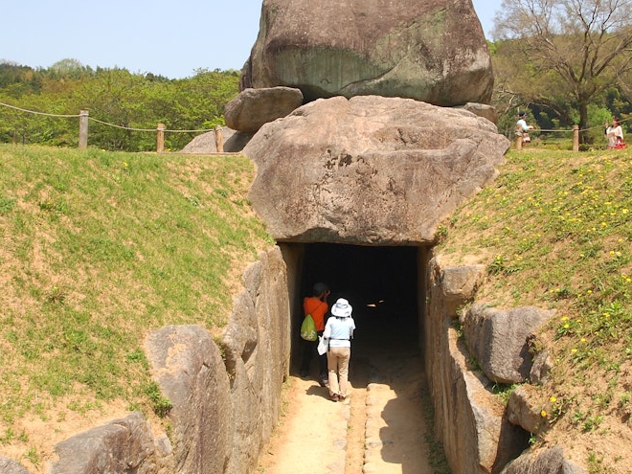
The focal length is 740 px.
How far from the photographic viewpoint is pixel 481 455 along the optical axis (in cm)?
828

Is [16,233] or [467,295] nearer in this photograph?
[16,233]

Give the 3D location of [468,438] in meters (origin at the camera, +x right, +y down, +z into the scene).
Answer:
(1.84, 2.41, 8.88)

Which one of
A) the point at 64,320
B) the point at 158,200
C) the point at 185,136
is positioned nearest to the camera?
the point at 64,320

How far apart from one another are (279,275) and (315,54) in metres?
5.51

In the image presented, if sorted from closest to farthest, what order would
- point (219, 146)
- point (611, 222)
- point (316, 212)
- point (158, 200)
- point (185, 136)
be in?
point (611, 222) → point (158, 200) → point (316, 212) → point (219, 146) → point (185, 136)

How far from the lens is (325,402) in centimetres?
1361

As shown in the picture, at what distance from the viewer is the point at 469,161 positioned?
13.8 m

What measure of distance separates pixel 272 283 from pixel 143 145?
23195 mm

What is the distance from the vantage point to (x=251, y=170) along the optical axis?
14635 millimetres

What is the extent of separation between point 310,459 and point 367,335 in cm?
608

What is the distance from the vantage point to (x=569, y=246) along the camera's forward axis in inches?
383

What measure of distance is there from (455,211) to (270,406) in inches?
189

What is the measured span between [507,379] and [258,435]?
4.16 meters

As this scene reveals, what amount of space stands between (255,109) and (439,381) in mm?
8010

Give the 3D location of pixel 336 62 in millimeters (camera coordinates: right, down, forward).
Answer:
(459, -3890, 16270)

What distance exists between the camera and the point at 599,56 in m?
32.0

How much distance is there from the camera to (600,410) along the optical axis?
6792mm

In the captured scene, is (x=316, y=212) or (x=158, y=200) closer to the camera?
(x=158, y=200)

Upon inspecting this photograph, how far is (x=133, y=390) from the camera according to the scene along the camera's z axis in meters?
7.65

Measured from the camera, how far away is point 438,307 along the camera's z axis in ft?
38.6

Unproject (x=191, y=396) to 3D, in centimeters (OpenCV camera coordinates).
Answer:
(-134, 172, 819)

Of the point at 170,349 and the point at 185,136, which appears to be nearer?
the point at 170,349
